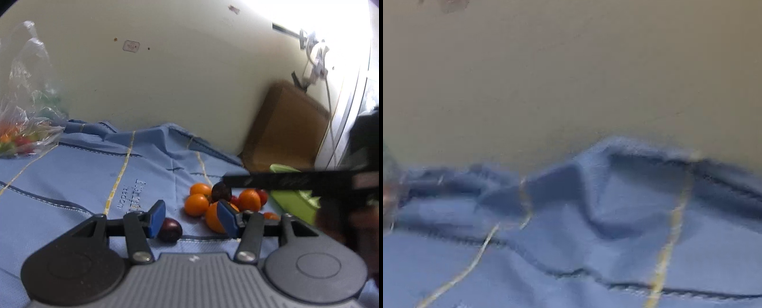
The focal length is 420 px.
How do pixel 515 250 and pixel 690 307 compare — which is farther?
pixel 515 250

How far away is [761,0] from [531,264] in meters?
0.26

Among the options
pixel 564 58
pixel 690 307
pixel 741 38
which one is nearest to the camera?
pixel 690 307

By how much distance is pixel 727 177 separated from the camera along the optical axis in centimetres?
32.9

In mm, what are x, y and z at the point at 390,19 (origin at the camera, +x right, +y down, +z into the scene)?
(-191, -151, 418)

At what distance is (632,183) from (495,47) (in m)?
0.17

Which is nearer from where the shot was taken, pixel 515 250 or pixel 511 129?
pixel 515 250

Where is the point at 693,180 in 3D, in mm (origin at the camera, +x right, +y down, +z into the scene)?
(100, 20, 343)

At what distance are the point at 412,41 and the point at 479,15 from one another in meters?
0.09

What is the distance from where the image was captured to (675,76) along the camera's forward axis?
33.2cm

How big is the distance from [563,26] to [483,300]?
227 millimetres

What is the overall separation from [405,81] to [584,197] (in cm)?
24.5

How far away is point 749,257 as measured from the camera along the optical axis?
0.26 metres

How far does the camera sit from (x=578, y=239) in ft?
1.05

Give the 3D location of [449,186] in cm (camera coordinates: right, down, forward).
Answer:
(-13.0, 3.2, 44.2)

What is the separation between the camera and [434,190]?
0.45m

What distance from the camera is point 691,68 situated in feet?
1.06

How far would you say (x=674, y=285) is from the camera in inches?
9.93

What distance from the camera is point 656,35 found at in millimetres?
325

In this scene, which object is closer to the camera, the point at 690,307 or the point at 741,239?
the point at 690,307

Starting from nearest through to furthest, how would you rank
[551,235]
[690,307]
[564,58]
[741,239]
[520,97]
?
1. [690,307]
2. [741,239]
3. [551,235]
4. [564,58]
5. [520,97]

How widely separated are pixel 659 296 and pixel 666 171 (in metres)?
0.13

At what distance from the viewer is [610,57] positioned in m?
0.35
